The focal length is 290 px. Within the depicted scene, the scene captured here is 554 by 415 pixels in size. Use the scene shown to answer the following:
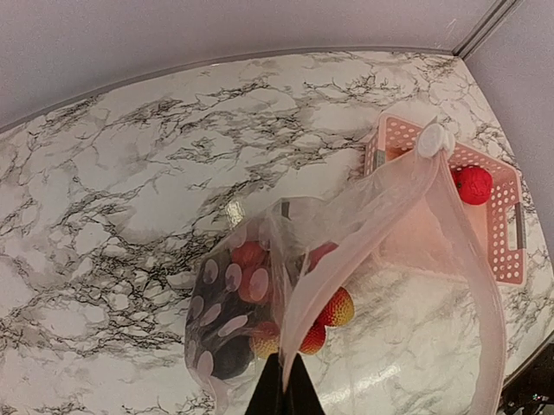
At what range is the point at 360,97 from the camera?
1.550 feet

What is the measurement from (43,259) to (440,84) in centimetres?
79.5

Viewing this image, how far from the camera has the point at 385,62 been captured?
1.683 feet

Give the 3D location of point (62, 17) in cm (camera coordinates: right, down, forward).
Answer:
(-30.6, -27.3, 26.3)

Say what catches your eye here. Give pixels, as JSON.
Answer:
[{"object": "dark aubergine", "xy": [227, 354]}]

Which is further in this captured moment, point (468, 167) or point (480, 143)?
point (480, 143)

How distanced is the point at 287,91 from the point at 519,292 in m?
0.584

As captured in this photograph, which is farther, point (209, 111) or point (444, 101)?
point (444, 101)

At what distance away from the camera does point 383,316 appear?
378 millimetres

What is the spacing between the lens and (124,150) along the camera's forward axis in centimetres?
38.1

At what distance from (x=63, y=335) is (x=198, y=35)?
496 mm

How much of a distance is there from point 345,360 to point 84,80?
1.974 ft

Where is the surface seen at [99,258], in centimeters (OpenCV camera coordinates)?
(-24.6, 6.1, 33.7)

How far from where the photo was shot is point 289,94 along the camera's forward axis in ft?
1.473

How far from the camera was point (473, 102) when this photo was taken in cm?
53.8

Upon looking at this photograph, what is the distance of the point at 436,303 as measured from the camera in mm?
396

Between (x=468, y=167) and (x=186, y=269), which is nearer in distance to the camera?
(x=186, y=269)

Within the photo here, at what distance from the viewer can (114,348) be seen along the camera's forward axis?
310 mm
